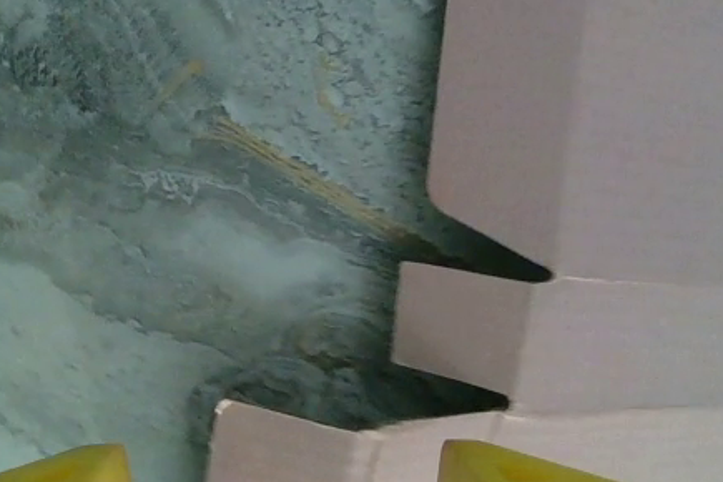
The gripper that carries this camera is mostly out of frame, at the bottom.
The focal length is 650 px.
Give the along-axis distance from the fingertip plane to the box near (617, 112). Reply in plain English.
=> 71 millimeters in the pointing direction.
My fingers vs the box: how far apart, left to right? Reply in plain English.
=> That's 73 millimeters to the right.
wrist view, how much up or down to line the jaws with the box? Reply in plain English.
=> Go 35 millimeters up.
